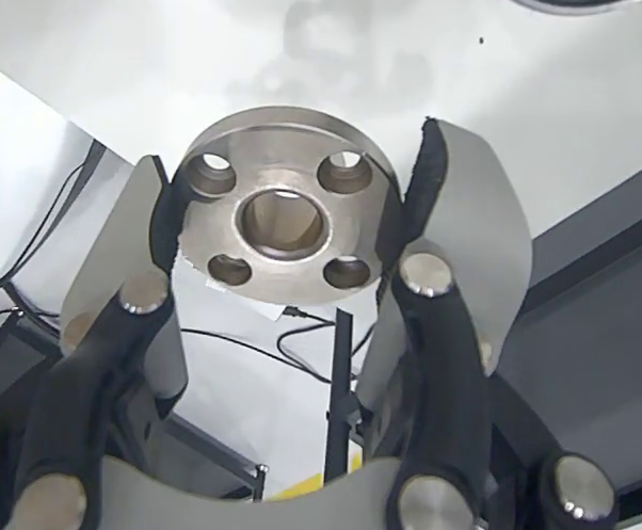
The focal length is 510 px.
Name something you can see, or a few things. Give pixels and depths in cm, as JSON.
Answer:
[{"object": "metal flange", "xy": [289, 267], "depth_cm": 12.4}]

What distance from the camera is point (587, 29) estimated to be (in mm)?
166

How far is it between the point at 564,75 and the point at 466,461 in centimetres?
15.5

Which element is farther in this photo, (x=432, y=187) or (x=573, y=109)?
(x=573, y=109)

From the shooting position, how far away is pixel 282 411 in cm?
130.7

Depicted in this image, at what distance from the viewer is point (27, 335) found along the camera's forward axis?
3.689 ft

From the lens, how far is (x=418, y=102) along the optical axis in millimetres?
189

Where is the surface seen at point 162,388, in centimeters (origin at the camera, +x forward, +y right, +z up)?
(9.3, -2.8, -2.2)

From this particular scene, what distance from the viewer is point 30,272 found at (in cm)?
106.3

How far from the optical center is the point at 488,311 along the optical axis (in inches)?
3.84

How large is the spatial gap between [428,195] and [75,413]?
0.234 feet

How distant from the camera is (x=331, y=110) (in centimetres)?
19.4

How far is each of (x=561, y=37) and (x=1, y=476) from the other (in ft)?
0.627

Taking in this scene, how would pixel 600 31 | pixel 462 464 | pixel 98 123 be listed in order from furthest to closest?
1. pixel 98 123
2. pixel 600 31
3. pixel 462 464

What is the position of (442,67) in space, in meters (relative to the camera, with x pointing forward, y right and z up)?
(0.179, 0.043, 0.070)

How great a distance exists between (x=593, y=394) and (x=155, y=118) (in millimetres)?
565

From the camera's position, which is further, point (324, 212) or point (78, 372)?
point (324, 212)

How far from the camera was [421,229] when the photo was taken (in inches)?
3.82
